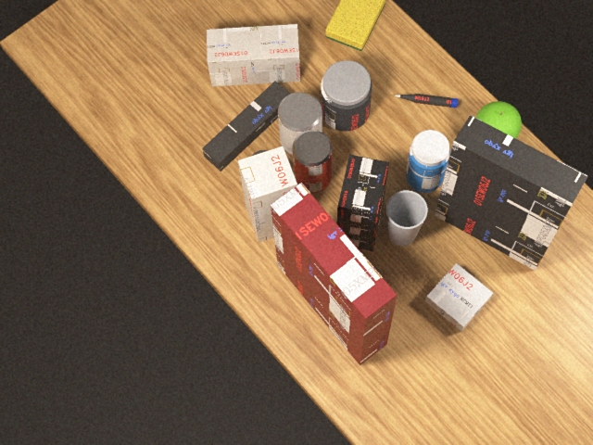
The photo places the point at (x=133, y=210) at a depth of 2.92 m.
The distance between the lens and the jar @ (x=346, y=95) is 1.88 m.
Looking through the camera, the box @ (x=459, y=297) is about 1.84 m away.
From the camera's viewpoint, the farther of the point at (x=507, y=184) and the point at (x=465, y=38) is the point at (x=465, y=38).
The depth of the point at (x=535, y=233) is 1.75 m.
